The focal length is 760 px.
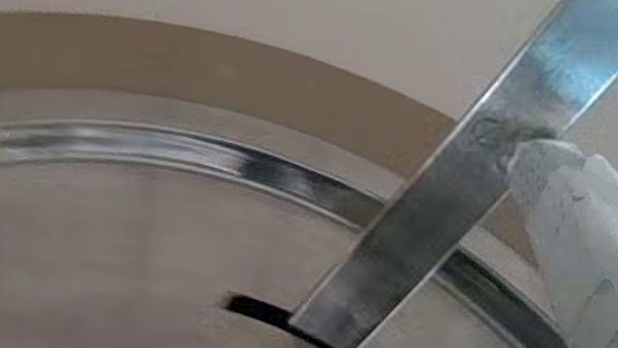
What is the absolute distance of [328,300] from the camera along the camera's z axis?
0.425ft

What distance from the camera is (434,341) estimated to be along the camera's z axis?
0.137 meters

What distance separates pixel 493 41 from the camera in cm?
27.7

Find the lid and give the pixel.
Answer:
(111, 304)

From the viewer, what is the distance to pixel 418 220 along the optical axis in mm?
119

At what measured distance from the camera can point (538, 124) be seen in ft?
0.363

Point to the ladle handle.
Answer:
(581, 46)

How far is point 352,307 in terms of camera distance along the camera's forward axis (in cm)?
12.9

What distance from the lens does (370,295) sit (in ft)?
0.418
